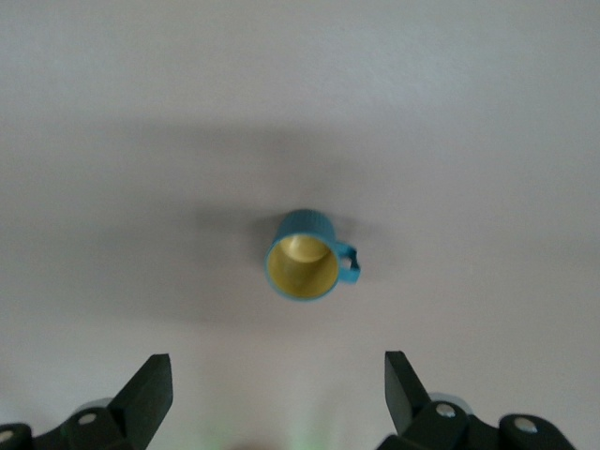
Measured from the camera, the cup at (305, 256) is 48cm away.
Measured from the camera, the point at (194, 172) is 46cm away.
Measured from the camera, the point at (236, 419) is 60cm away.
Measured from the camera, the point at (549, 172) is 43cm away.
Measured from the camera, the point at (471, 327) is 51cm away.
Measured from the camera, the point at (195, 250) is 50cm away.
